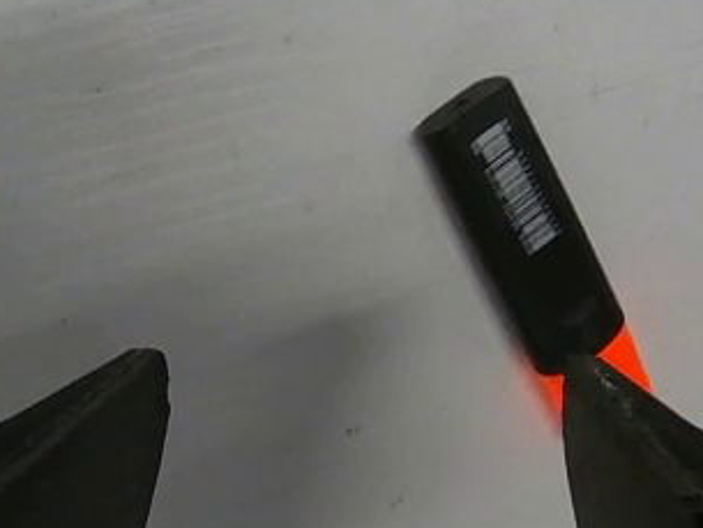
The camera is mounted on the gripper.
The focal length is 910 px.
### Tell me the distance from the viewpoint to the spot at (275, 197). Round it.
0.19 m

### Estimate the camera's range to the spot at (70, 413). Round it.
0.11 m

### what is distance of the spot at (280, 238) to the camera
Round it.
0.20 m

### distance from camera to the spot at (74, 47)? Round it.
0.17 m

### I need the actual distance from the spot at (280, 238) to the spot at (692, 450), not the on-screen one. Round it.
0.11 m

